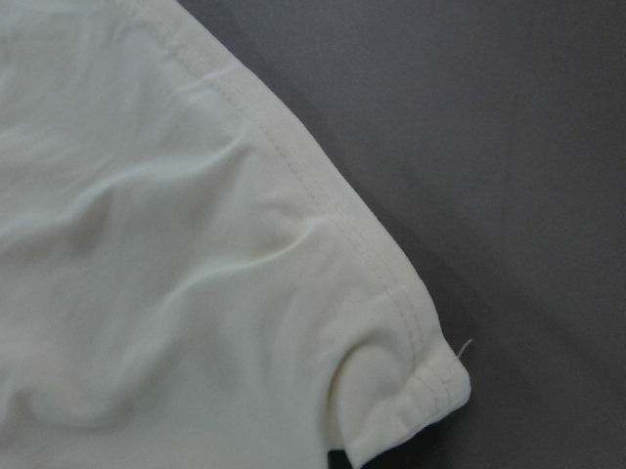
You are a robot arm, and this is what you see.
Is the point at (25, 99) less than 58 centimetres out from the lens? yep
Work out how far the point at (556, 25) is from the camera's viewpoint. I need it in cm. 20.5
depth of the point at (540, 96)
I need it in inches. 8.1
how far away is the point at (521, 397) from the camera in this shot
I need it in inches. 7.9
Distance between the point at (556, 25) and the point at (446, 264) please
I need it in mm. 119
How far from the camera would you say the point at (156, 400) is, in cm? 23.7
